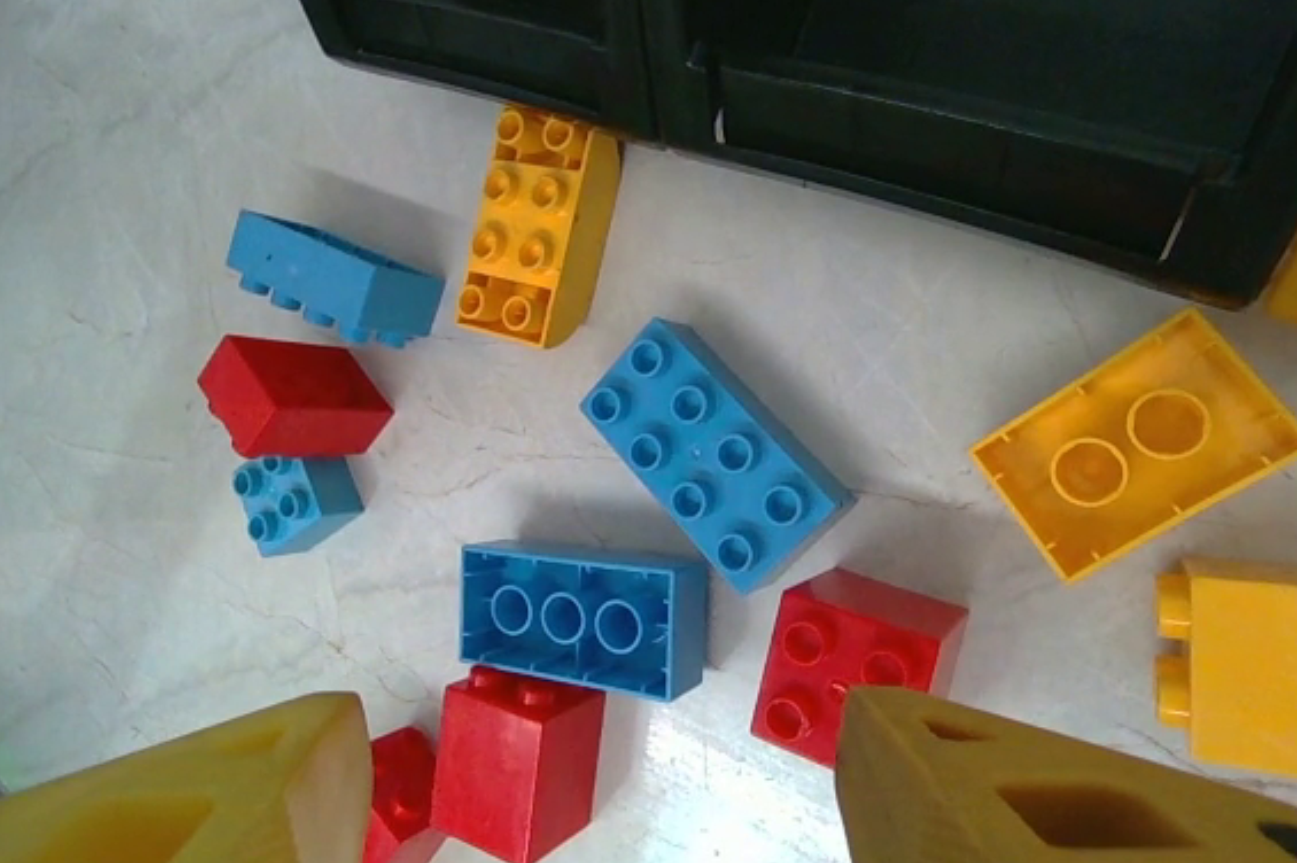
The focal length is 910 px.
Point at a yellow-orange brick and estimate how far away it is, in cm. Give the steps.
Pixel: (540, 228)
Edges: (478, 215), (605, 244)
Size in pixels = √((605 - 478)² + (244 - 215)²) = 130 px
True size ≈ 3.6 cm
Depth = focal length · true size / size in pixels = 910 · 3.6 / 130 = 25.2 cm
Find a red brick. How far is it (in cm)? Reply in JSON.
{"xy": [857, 657], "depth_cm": 17.7}
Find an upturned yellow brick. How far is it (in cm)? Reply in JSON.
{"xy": [1142, 441], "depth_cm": 16.8}
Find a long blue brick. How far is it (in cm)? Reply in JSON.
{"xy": [717, 453], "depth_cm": 20.9}
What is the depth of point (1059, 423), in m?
0.176
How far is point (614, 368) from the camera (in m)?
0.228
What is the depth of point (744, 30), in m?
0.198
